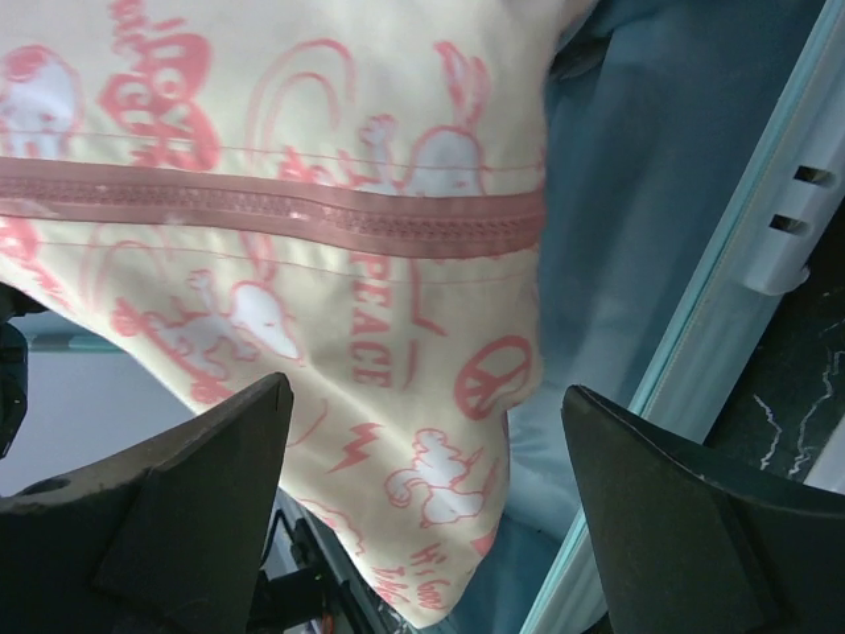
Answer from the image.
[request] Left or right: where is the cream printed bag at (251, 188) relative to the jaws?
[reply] left
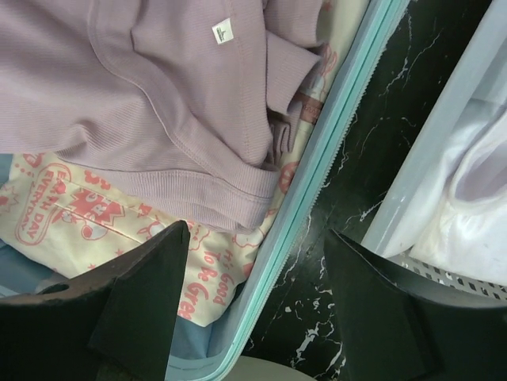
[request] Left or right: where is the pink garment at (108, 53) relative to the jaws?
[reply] left
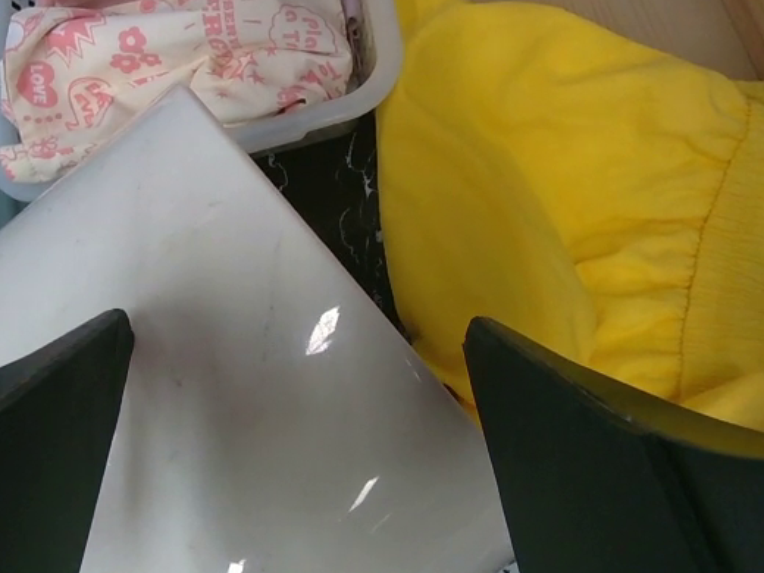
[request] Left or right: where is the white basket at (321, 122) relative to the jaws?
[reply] right
